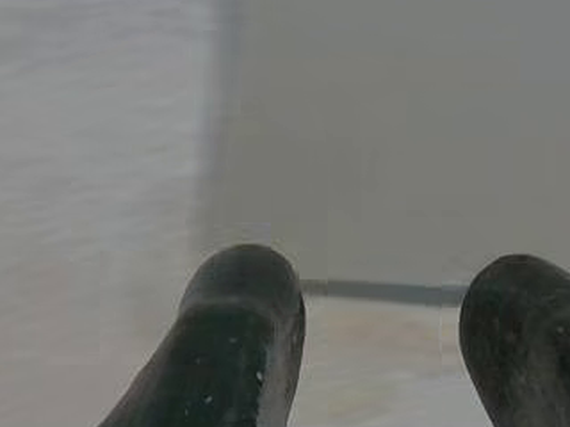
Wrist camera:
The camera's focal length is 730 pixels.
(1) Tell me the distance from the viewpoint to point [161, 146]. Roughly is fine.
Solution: 18 cm.
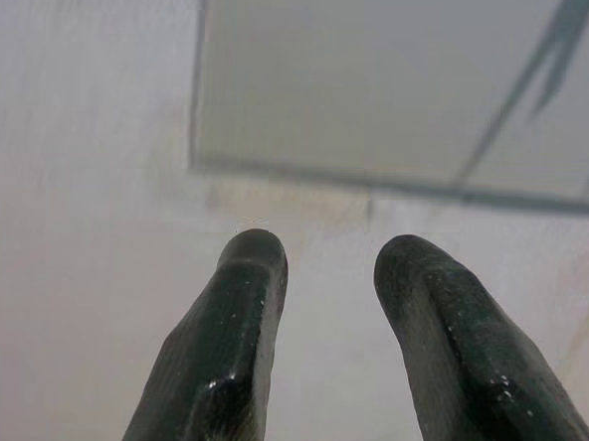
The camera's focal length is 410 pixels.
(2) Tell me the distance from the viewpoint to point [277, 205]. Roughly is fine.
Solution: 19 cm.
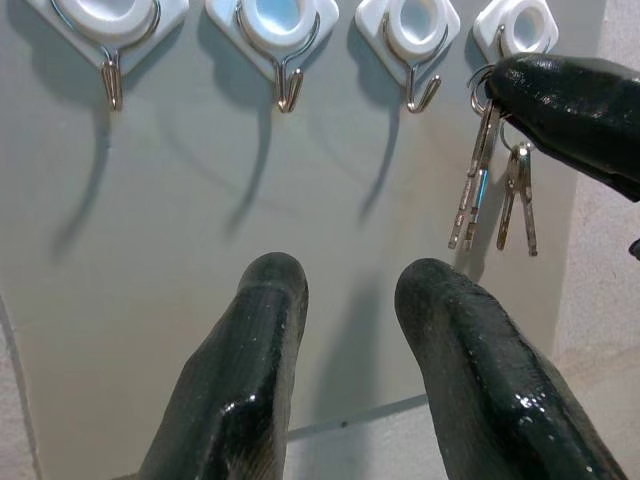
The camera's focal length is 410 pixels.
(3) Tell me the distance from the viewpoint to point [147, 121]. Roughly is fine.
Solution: 15 cm.
